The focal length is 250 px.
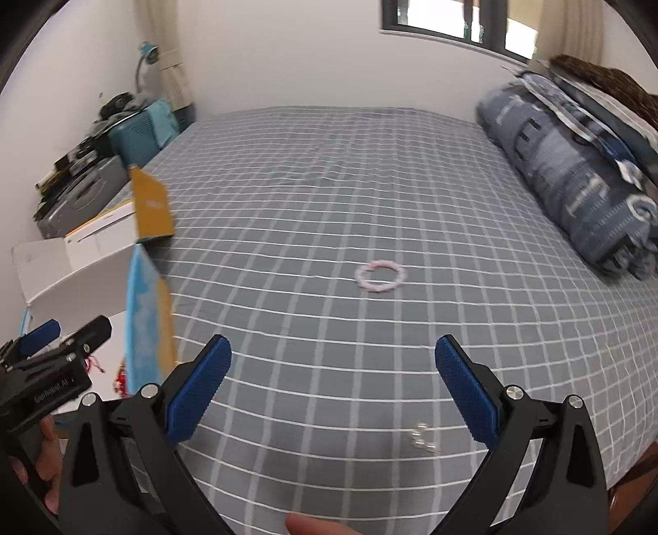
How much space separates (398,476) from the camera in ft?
0.653

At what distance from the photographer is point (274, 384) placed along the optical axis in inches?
10.99

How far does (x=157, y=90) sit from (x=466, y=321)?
152.4 cm

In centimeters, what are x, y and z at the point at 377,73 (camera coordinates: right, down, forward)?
(17.8, -84.0, 84.4)

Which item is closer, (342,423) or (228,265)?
(342,423)

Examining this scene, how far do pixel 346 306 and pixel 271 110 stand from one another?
1.042 metres

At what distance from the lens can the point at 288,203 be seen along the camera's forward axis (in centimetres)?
55.6

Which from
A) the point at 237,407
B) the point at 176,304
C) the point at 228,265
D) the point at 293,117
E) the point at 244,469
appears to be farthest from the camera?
the point at 293,117

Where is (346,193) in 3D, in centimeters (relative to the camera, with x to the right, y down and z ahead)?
(2.5, -17.7, 58.6)

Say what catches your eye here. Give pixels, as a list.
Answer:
- rolled blue quilt [576,185]

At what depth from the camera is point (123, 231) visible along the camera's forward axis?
440mm

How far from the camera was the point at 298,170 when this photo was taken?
2.206 feet

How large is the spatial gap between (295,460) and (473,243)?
0.478 m

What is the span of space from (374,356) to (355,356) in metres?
0.023

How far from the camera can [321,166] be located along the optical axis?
0.690 metres

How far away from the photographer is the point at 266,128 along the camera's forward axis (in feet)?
2.898

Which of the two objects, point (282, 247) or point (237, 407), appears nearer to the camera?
point (237, 407)

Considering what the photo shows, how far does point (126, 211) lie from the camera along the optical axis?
0.435 metres
